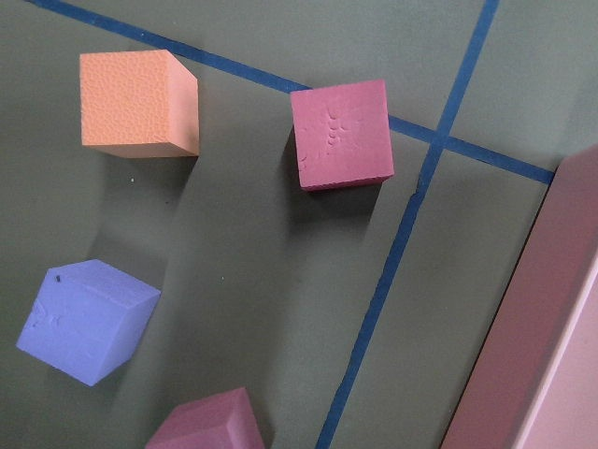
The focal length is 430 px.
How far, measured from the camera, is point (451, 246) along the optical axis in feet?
1.07

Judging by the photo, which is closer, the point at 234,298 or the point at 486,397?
the point at 486,397

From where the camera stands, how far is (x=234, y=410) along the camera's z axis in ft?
1.00

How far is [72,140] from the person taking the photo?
346 millimetres

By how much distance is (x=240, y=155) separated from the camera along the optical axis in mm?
336

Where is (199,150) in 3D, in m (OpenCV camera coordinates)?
(-0.079, -0.057, 0.338)

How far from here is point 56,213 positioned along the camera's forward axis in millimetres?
349

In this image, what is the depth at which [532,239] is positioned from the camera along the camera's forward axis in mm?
312

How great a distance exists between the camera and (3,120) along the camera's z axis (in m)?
0.35

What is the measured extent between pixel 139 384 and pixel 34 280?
12.1 centimetres

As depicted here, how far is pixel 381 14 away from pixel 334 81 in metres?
0.06

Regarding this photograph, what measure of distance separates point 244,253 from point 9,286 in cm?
19.7

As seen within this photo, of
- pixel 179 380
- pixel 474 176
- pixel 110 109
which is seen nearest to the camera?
pixel 110 109

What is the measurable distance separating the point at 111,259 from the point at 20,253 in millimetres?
78

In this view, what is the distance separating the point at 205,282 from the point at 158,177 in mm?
91

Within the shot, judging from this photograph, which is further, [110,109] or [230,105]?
[230,105]

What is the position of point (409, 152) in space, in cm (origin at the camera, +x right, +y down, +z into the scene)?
(8.3, -5.3, 32.6)

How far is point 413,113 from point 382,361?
0.19 m

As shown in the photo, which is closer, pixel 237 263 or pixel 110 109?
pixel 110 109

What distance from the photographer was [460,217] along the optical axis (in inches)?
12.78

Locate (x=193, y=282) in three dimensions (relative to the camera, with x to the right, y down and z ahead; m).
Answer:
(-0.084, 0.047, 0.341)

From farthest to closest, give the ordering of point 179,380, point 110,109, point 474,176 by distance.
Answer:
point 179,380 → point 474,176 → point 110,109

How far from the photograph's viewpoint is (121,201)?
0.34 m
